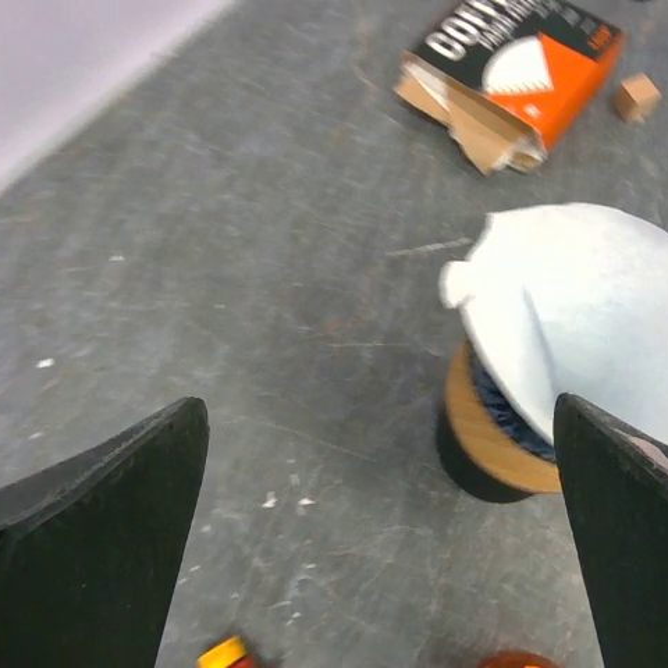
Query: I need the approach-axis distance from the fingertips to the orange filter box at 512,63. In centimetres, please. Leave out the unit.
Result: 39.9
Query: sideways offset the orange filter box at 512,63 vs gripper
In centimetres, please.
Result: right 10.8
